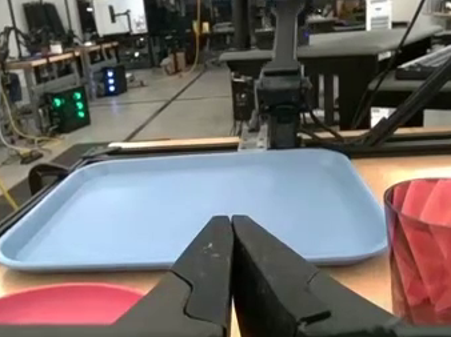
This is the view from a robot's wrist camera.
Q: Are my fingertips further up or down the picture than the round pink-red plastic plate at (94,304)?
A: up
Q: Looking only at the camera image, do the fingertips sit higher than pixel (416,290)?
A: yes
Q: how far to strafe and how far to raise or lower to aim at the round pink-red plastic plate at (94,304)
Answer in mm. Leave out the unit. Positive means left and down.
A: (99, 188)
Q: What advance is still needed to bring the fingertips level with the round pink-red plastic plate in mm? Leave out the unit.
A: 217
